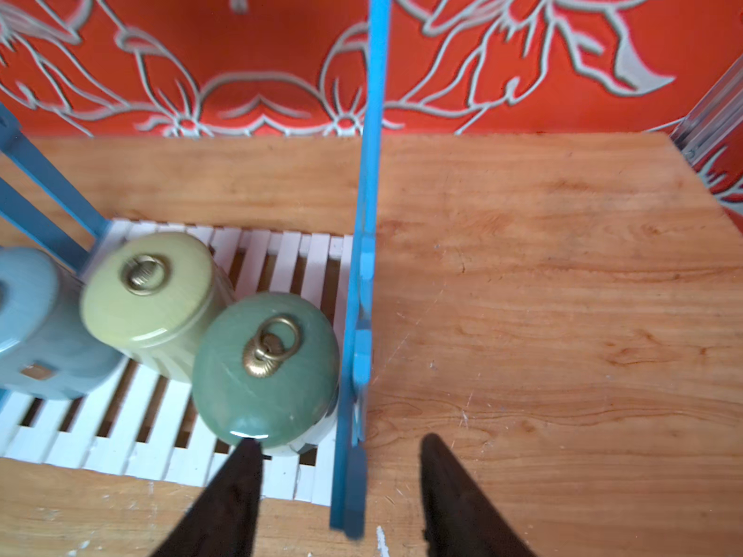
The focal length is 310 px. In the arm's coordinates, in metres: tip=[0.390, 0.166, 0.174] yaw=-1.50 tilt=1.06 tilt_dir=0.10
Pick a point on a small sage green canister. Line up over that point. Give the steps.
Small sage green canister: at (266, 367)
Going straight down, the gripper lands at: (343, 459)
Offset right in the picture ≈ -0.040 m
Offset up in the picture ≈ 0.041 m
Picture right, in the arm's axes = (cos(yaw), sin(yaw)) = (cos(-1.50), sin(-1.50)) = (0.071, -0.997)
Picture up, in the arm's axes = (-sin(yaw), cos(yaw)) = (0.997, 0.071)
Move = offset right · picture right + offset up · picture up = -0.040 · (0.071, -0.997) + 0.041 · (0.997, 0.071) = (0.038, 0.043) m
New position = tip + move = (0.390, 0.166) + (0.038, 0.043) = (0.428, 0.209) m
Distance to move = √(0.038² + 0.043²) = 0.057 m
Lined up to begin with (within 0.02 m)? 0.057 ≥ 0.02, so no
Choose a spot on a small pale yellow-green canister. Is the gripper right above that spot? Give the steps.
Small pale yellow-green canister: at (157, 291)
Going straight down, the gripper lands at: (343, 459)
Offset right in the picture ≈ -0.112 m
Offset up in the picture ≈ 0.083 m
Picture right, in the arm's axes = (cos(yaw), sin(yaw)) = (cos(-1.50), sin(-1.50)) = (0.071, -0.997)
Picture up, in the arm's axes = (-sin(yaw), cos(yaw)) = (0.997, 0.071)
Move = offset right · picture right + offset up · picture up = -0.112 · (0.071, -0.997) + 0.083 · (0.997, 0.071) = (0.075, 0.118) m
New position = tip + move = (0.390, 0.166) + (0.075, 0.118) = (0.465, 0.284) m
Distance to move = √(0.075² + 0.118²) = 0.140 m
Lined up (within 0.02 m)? 0.140 ≥ 0.02, so no
